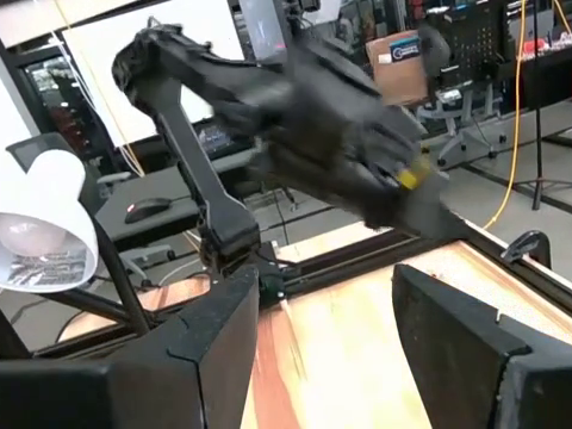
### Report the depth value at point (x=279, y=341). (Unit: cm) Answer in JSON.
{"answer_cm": 53}

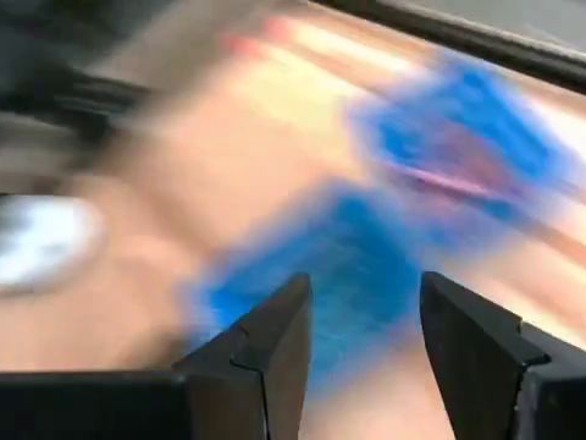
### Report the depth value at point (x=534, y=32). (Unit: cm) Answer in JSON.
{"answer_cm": 40}

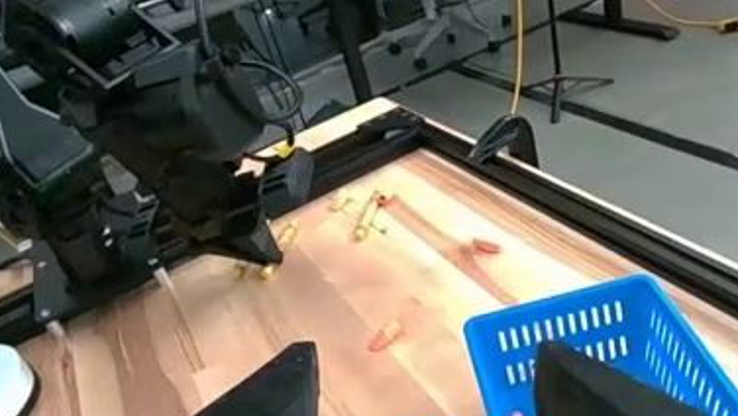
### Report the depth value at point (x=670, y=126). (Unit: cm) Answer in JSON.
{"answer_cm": 225}

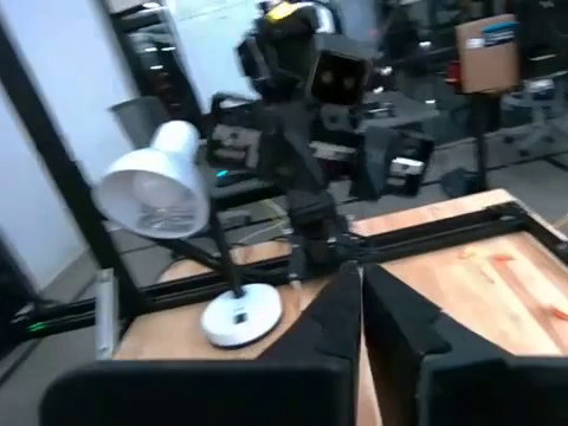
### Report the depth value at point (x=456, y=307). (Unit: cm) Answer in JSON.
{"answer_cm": 52}

